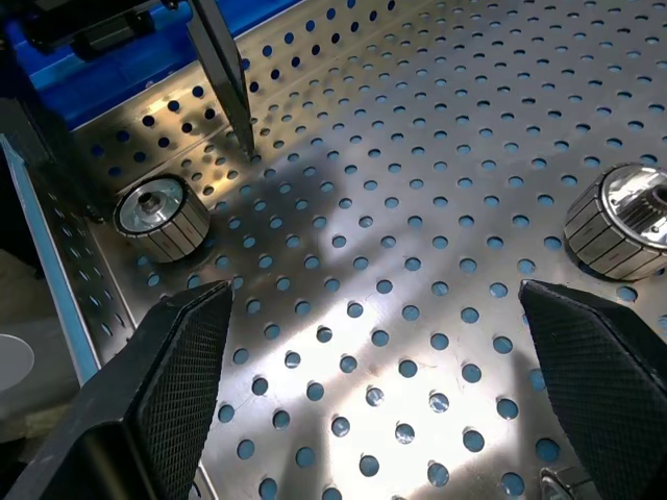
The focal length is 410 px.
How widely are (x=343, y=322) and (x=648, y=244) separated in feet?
0.343

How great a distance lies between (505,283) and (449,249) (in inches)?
1.00

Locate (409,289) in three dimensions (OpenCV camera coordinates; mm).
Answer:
(32, 16, 163)

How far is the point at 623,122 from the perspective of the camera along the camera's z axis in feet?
0.604

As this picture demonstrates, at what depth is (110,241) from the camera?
0.674ft

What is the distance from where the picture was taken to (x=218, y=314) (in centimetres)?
9.0

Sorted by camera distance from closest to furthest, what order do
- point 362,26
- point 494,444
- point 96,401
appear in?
point 96,401, point 494,444, point 362,26

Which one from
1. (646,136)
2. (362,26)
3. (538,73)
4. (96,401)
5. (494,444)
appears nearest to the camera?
(96,401)

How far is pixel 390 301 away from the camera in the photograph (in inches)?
6.36

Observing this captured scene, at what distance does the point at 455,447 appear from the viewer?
0.131 m

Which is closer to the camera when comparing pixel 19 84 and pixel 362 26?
pixel 19 84

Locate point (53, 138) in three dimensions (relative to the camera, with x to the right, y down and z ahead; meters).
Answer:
(-0.108, -0.044, 0.161)

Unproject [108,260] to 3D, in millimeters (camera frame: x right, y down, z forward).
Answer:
(-105, 5, 198)

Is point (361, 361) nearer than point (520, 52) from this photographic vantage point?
Yes

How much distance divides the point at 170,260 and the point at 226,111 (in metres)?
0.070

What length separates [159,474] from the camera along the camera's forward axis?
0.196 feet

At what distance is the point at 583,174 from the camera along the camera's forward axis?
6.86 inches

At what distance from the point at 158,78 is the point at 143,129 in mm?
29

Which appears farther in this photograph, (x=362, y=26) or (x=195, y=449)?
(x=362, y=26)

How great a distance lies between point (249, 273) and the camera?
0.181 meters

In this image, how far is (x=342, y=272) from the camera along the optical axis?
17.3 cm

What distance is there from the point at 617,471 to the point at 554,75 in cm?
20.4

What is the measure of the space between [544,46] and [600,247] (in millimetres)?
142
